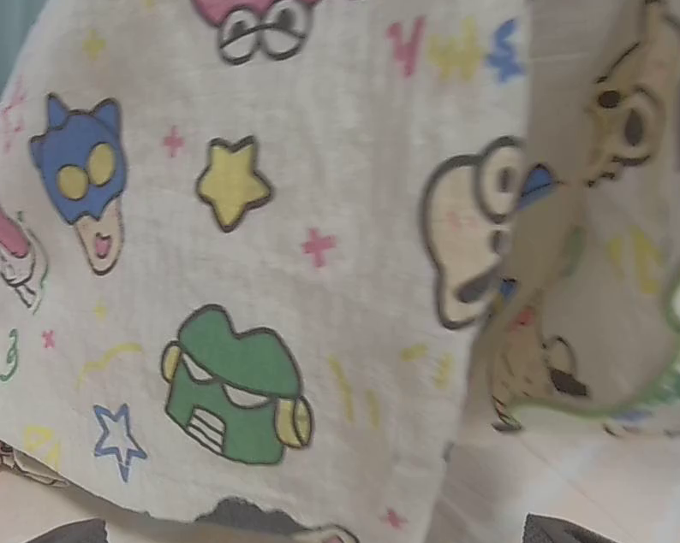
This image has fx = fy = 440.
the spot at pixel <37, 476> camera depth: 5.9 inches.
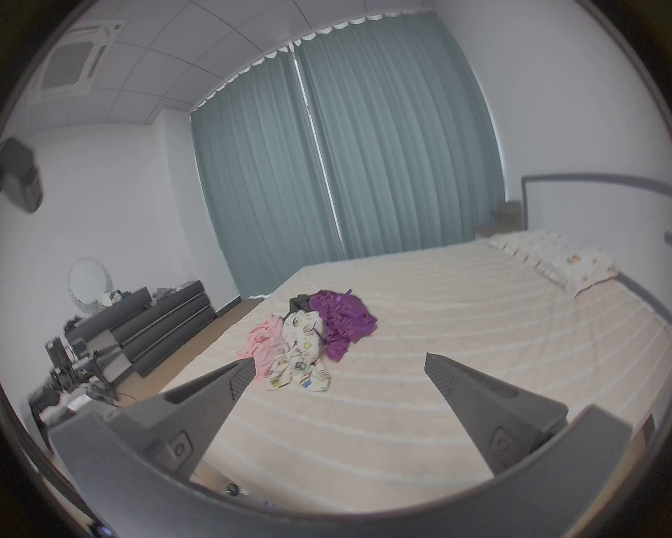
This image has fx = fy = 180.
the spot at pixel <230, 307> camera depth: 88.9 inches.
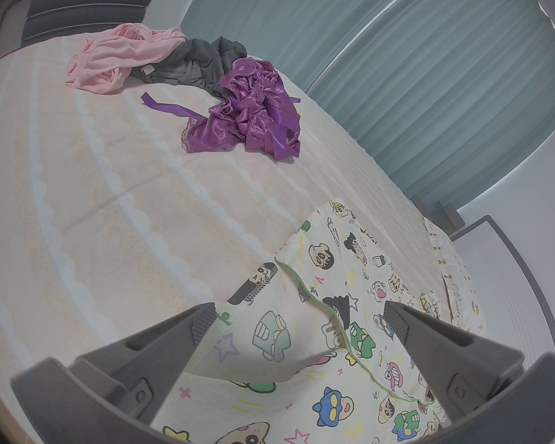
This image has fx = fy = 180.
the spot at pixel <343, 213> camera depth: 13.5 inches.
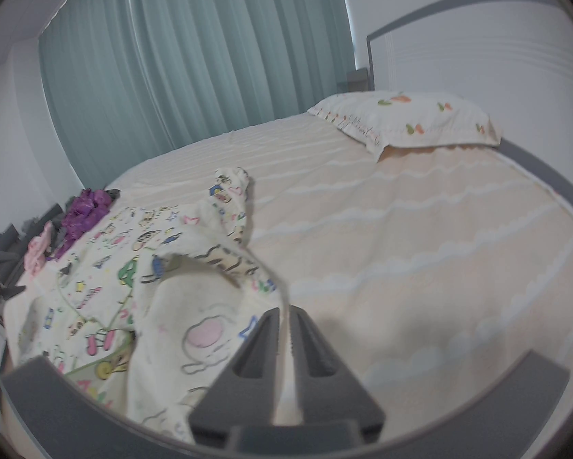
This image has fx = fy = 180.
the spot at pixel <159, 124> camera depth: 45.4 inches.
